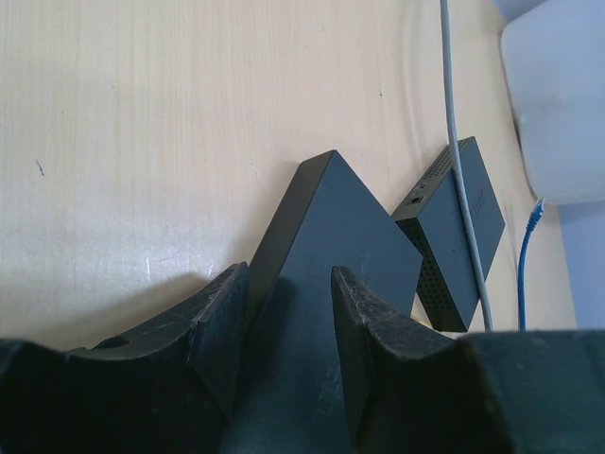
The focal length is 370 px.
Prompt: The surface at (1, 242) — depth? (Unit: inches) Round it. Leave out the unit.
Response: 4

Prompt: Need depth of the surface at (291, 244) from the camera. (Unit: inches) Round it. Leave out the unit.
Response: 6

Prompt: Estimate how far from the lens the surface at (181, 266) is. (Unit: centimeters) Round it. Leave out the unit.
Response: 14

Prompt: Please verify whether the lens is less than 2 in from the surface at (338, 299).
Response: no

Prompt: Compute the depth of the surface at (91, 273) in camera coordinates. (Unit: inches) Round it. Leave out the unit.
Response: 5

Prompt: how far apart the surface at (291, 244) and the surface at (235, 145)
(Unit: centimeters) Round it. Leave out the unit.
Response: 6

